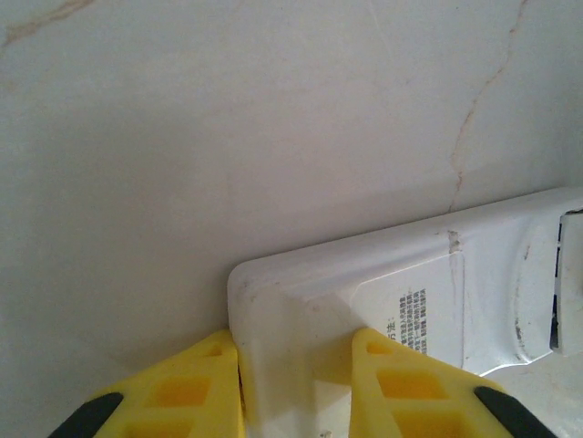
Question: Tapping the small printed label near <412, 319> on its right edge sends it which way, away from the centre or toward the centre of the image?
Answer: Toward the centre.

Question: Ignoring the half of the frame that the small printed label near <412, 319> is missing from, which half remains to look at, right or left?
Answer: Right.

